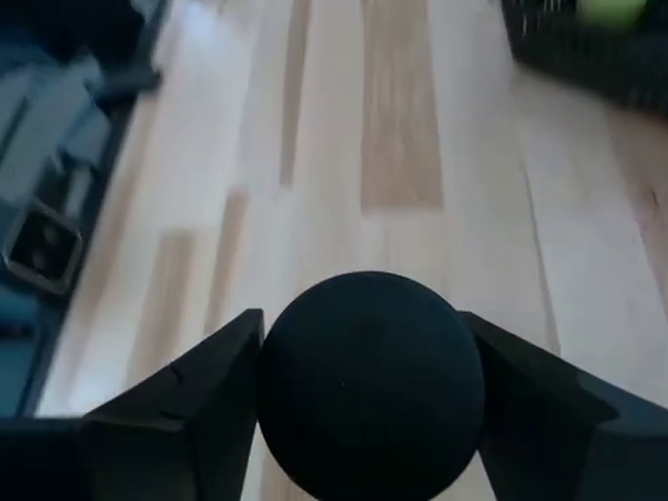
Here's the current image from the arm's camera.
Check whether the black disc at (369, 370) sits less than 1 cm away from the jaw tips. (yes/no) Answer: No
